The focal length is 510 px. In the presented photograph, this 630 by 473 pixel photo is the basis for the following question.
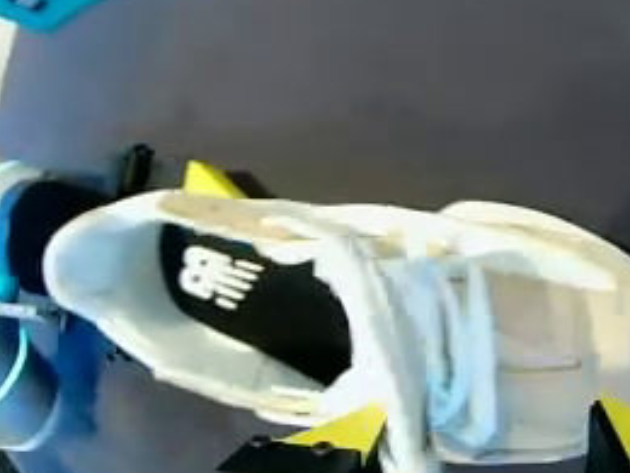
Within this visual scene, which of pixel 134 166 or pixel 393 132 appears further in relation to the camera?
pixel 134 166

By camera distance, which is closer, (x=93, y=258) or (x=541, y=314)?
(x=541, y=314)

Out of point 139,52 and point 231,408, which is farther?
point 139,52

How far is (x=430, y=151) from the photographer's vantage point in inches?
9.44

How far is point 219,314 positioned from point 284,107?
0.124 meters

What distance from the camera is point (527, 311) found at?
0.484ft

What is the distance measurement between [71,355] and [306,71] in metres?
0.390

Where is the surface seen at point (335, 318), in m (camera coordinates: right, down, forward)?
(0.009, 0.037, 0.232)

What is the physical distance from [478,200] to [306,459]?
0.536 ft

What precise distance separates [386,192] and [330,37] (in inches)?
3.99

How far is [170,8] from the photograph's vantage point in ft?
1.308

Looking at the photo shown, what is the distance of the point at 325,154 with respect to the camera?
0.917 ft

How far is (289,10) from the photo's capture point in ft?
1.005

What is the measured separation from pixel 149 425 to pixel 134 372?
4.4 cm

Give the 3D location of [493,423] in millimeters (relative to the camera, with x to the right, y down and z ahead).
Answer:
(51, 58, 141)

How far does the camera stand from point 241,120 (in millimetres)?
325

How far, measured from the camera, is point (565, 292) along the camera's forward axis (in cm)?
14.5

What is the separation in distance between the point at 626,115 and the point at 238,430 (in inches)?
11.55

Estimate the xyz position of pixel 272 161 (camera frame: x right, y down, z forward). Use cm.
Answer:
(-2.6, -4.4, 30.5)

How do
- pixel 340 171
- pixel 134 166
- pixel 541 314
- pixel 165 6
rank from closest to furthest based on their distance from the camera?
pixel 541 314 → pixel 340 171 → pixel 134 166 → pixel 165 6

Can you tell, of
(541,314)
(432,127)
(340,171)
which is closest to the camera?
(541,314)

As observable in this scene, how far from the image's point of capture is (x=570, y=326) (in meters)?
0.143

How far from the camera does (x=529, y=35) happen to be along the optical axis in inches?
8.24
